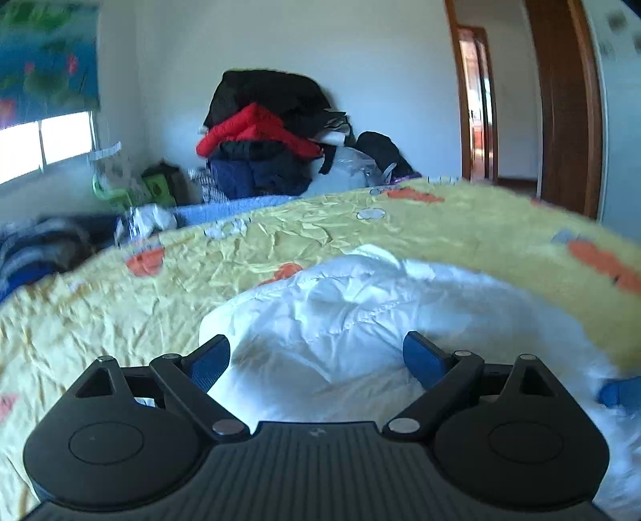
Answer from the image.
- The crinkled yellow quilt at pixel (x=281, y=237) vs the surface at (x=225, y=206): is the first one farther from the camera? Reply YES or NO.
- NO
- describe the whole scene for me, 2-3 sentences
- A black gripper with blue pads is facing a bed covered in a wrinkled yellow quilt with orange patterns, with a puffy white bundle of fabric in front of it. Behind the bed there's a big pile of dark and red clothes against a pale wall. A window with a blue floral covering is on the left, and an open doorway with brown wood is on the right.
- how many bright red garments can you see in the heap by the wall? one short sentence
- There is one bright red garment in the heap.
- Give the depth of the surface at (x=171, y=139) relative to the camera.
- 2.20 m
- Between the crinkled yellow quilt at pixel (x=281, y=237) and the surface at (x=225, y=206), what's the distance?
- 0.31 m
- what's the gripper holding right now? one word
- Nothing
